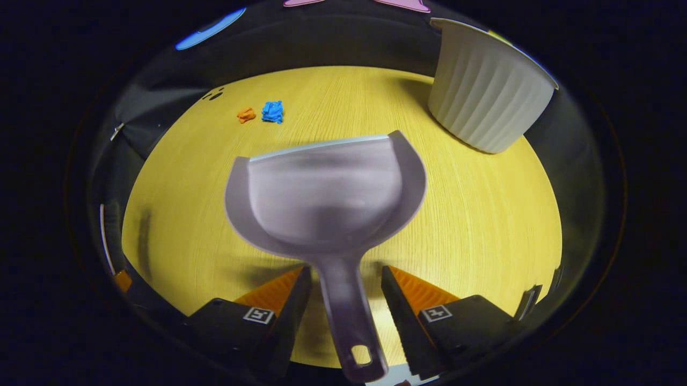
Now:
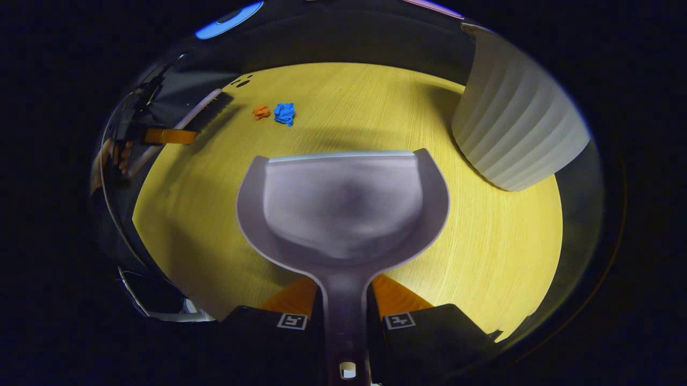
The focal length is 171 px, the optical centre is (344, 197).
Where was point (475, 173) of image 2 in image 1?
[460, 142]
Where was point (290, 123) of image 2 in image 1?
[279, 120]
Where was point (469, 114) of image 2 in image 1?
[445, 94]
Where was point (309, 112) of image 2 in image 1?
[296, 109]
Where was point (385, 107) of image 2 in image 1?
[366, 99]
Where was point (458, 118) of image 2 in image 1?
[433, 101]
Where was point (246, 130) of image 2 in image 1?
[233, 133]
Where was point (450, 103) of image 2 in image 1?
[422, 91]
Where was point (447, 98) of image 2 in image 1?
[418, 87]
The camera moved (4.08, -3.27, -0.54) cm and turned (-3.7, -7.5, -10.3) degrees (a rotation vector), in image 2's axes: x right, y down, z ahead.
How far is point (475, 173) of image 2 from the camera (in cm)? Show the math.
In image 1: (460, 142)
Lens distortion: too large to triangulate
Estimated depth ≈ 18.4 cm
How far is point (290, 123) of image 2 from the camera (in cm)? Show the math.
In image 1: (279, 120)
Lens distortion: too large to triangulate
Estimated depth ≈ 23.6 cm
